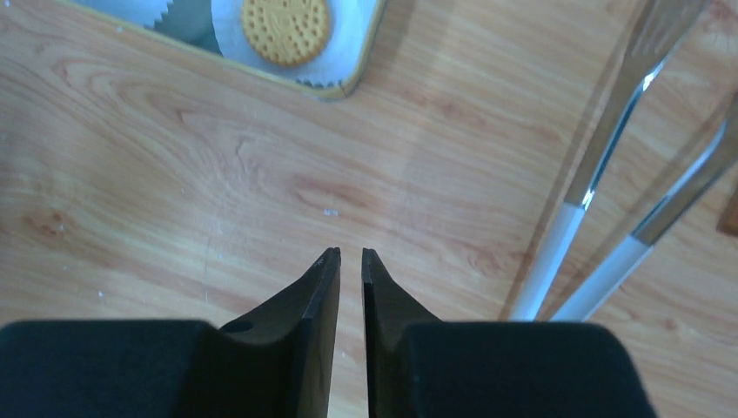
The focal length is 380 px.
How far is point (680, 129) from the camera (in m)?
0.238
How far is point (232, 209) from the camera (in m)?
0.243
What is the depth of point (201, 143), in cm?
23.4
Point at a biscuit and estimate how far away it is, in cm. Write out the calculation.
Pixel: (285, 31)
Opposite edges: (244, 33), (329, 33)
Size in the image = 329 - 244 = 85 px
Real size ≈ 4.7 cm
Distance = focal length · real size / size in the image = 380 · 4.7 / 85 = 21.0 cm
